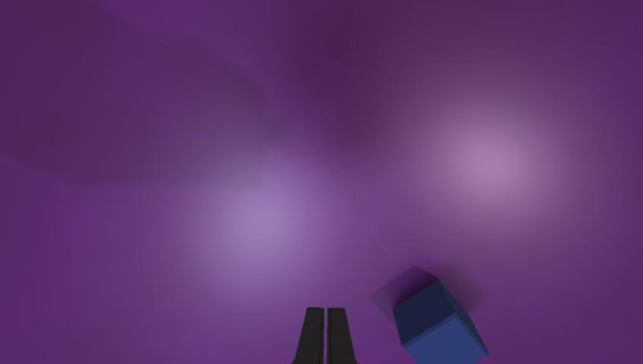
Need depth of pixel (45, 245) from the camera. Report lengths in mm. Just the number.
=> 200
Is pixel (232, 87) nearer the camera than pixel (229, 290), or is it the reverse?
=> pixel (232, 87)
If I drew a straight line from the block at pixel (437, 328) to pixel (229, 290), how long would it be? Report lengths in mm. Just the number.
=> 106
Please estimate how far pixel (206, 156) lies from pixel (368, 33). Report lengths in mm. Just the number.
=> 91
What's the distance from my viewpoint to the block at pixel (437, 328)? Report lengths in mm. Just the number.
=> 180
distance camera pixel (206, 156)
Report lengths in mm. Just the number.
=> 185
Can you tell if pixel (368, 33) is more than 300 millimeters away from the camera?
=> no
